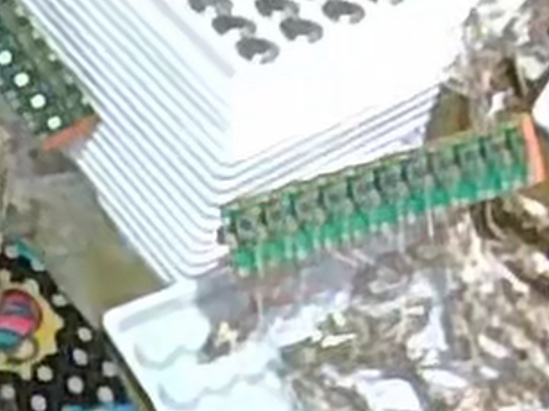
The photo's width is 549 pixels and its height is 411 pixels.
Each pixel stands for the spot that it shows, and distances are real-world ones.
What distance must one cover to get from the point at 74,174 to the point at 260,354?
98 mm

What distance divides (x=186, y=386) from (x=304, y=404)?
0.036 metres

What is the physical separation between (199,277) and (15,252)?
60 mm

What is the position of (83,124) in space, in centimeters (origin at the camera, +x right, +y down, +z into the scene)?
(-6.2, -2.6, 46.0)

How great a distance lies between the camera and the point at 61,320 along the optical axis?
1.453ft

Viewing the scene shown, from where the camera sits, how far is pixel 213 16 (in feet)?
1.365

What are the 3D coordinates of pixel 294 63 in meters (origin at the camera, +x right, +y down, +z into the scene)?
(0.006, -0.041, 0.415)

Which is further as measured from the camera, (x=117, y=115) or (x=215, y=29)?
(x=117, y=115)

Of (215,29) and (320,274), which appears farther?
(320,274)

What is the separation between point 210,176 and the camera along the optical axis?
426 millimetres

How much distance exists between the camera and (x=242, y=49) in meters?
0.409

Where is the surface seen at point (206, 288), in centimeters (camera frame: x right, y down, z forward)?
(-2.2, 2.7, 45.5)

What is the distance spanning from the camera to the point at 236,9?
41.9 cm

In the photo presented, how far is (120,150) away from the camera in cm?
46.0

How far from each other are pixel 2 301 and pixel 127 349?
4.2 centimetres

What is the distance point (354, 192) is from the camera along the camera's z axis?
0.420 metres

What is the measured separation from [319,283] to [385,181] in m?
0.051

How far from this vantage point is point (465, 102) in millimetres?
528

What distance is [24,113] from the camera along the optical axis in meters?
0.455

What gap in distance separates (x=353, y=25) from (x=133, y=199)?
0.094 metres
